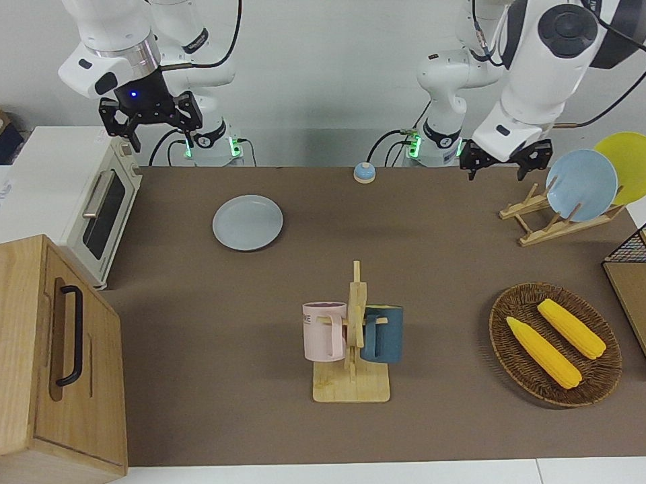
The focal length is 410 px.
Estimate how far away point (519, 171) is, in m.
0.793
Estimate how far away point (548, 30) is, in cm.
49.2
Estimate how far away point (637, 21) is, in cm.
52.7
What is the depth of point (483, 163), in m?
0.747
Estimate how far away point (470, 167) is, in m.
0.773
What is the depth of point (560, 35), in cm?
48.8
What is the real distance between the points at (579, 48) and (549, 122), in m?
0.125
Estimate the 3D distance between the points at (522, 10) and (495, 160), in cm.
24.2
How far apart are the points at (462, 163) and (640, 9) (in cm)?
31.6
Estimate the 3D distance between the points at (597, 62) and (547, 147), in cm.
15.6
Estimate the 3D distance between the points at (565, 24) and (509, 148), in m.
0.170
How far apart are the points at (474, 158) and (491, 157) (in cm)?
4.2
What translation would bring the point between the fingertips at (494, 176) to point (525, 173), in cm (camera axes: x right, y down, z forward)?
4.1, 0.0, -3.8
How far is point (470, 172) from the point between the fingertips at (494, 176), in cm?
5.8
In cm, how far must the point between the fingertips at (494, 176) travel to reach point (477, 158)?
6.7
